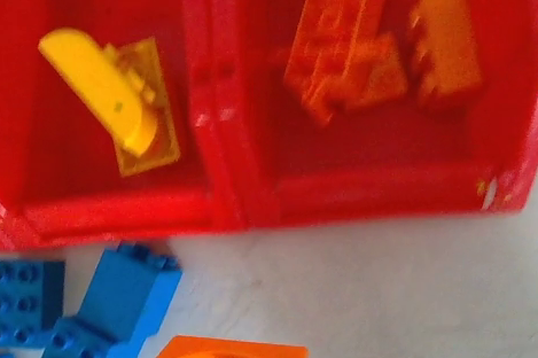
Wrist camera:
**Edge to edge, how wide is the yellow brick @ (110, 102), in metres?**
0.021

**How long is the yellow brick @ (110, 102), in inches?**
2.6

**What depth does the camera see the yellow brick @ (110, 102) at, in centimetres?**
19.6

